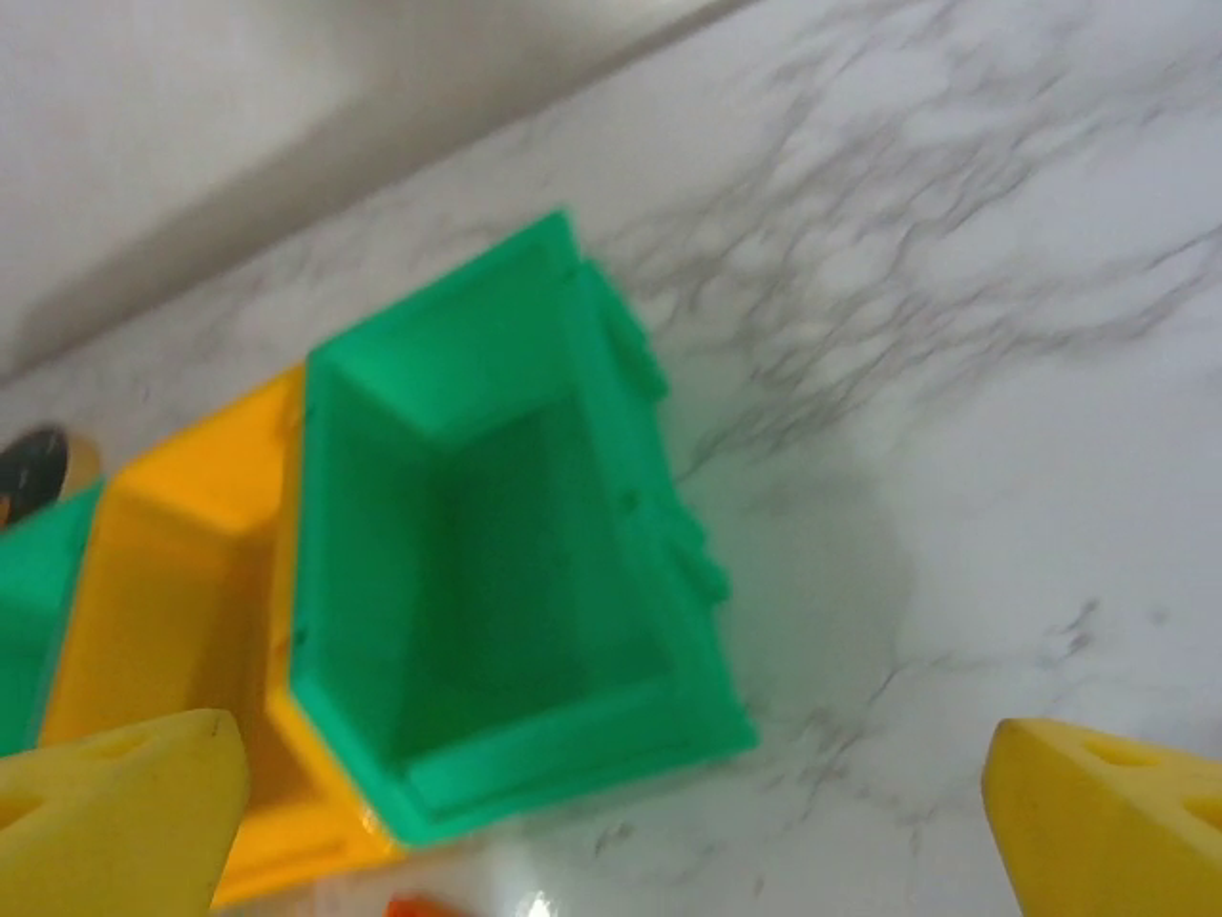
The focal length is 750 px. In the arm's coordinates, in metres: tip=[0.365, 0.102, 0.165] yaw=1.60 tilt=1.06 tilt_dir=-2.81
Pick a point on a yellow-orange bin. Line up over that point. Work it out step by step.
Yellow-orange bin: at (172, 612)
Going straight down, the gripper lands at: (869, 852)
Gap right in the picture ≈ -0.266 m
Gap up in the picture ≈ 0.095 m
Picture right, in the arm's axes = (cos(yaw), sin(yaw)) = (cos(1.60), sin(1.60)) = (-0.029, 1.000)
Picture up, in the arm's axes = (-sin(yaw), cos(yaw)) = (-1.000, -0.029)
Move = gap right × picture right + gap up × picture up = -0.266 × (-0.029, 1.000) + 0.095 × (-1.000, -0.029) = (-0.087, -0.269) m
New position = tip + move = (0.365, 0.102) + (-0.087, -0.269) = (0.278, -0.167) m
Length of the move = √((-0.087)² + (-0.269)²) = 0.283 m
Lined up already (within 0.02 m)? 0.283 ≥ 0.02, so no
